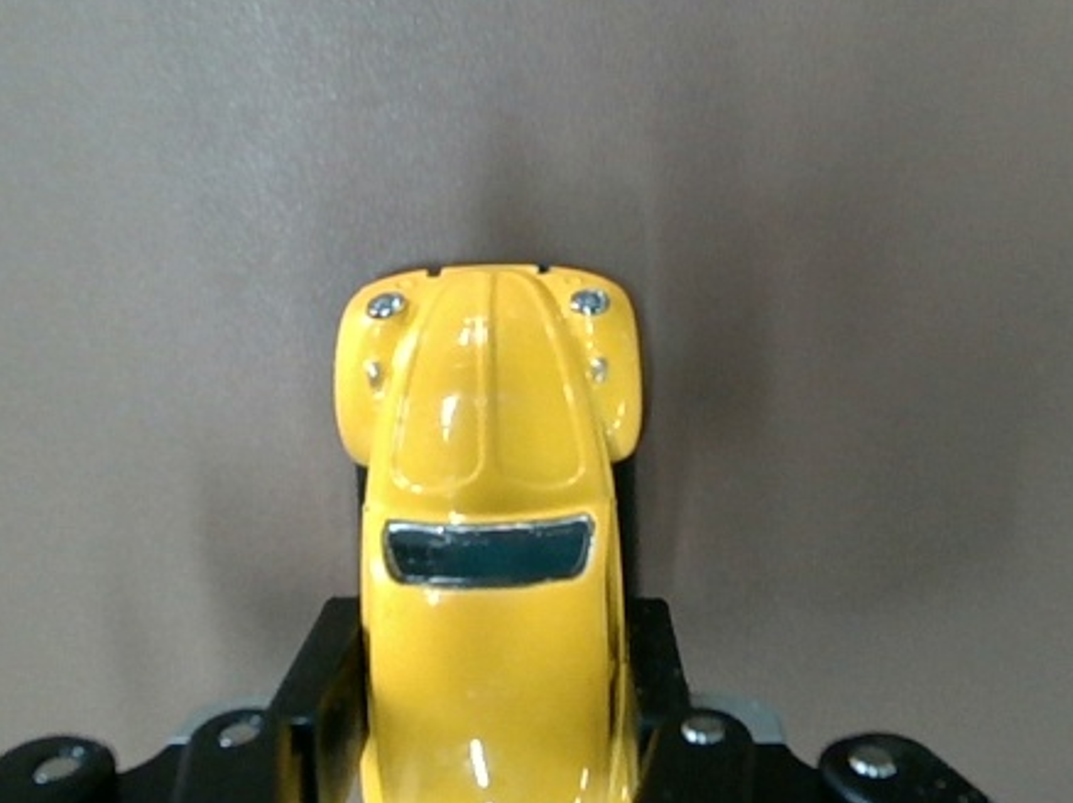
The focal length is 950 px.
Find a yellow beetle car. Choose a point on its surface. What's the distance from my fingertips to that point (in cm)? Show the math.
Where the fingertips would meet: at (494, 648), depth ≈ 16.4 cm
Yellow beetle car: at (488, 537), depth ≈ 13.1 cm
Forward = object depth − fingertip depth = 13.1 − 16.4 = -3.3 cm
Right of the fingertips ≈ 0.1 cm
Down from the fingertips ≈ -2.8 cm
Distance = √(forward² + right² + down²) = √((-3.3)² + 0.1² + (-2.8)²) = 4.3 cm
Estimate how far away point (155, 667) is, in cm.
16.1
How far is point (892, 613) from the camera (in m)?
0.16
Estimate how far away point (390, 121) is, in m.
0.15
